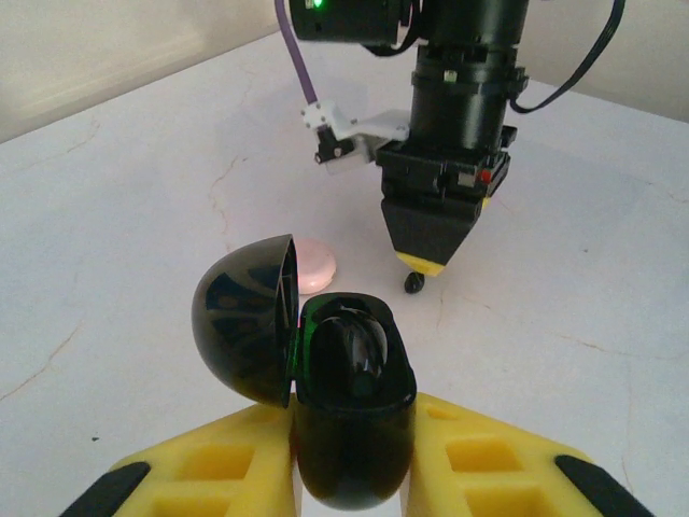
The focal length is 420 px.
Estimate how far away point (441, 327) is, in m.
0.304
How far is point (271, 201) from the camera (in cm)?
39.6
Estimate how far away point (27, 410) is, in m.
0.250
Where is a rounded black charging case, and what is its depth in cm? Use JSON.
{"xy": [342, 355], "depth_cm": 6.7}
